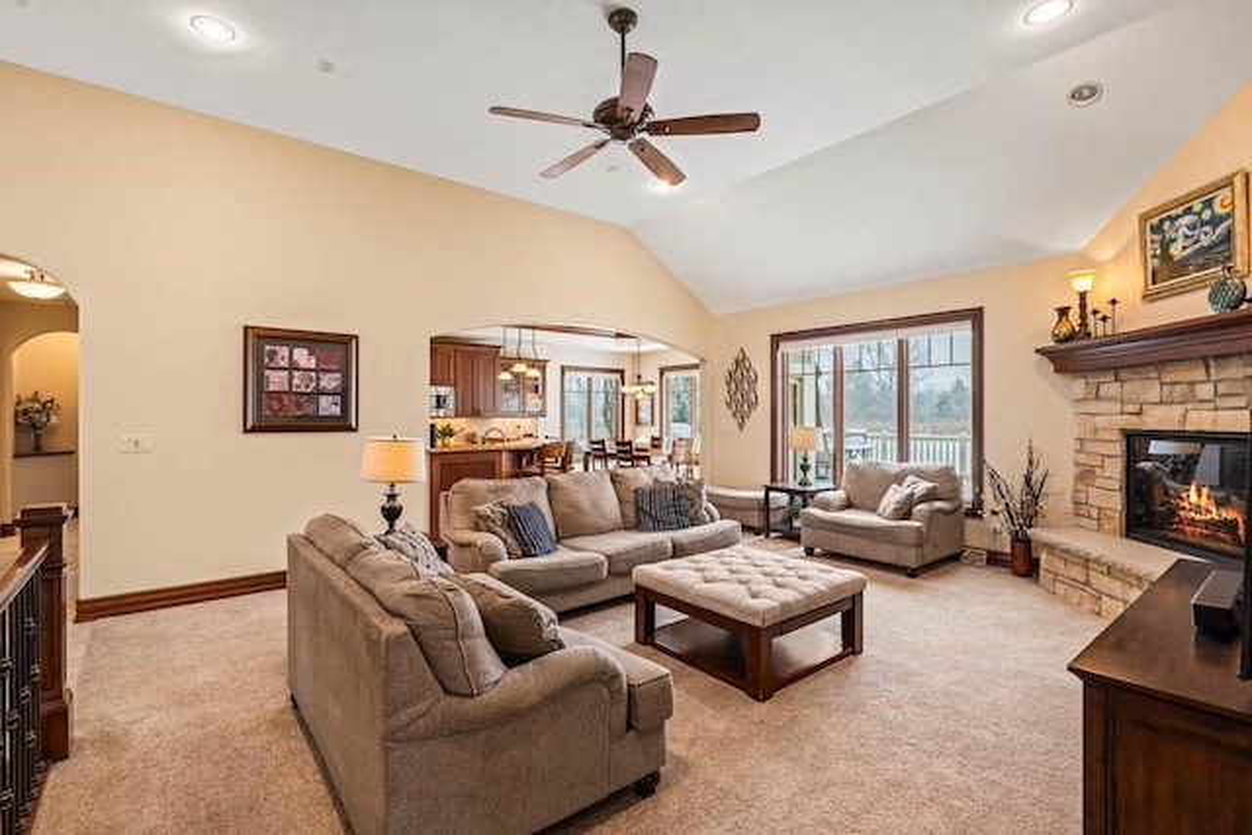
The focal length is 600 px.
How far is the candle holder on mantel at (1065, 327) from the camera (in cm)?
492.2
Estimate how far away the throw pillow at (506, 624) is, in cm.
194.2
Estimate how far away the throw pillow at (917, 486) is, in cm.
535.9
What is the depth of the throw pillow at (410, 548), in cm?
268.6
